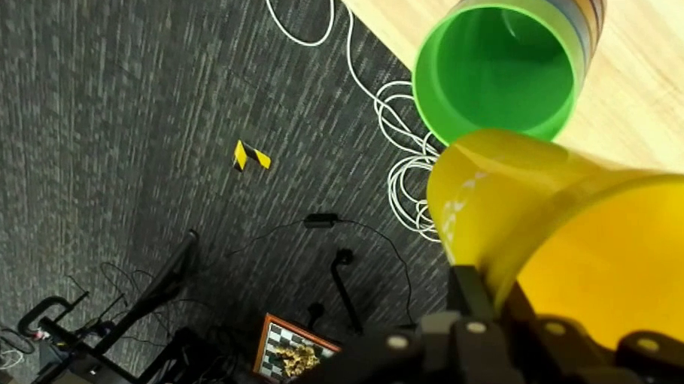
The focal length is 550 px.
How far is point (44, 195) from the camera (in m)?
2.958
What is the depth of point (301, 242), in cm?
236.8
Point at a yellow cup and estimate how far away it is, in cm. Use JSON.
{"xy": [636, 249], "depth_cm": 21.0}
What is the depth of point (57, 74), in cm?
233.8
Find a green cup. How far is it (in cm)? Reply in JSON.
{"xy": [500, 65], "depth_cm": 37.6}
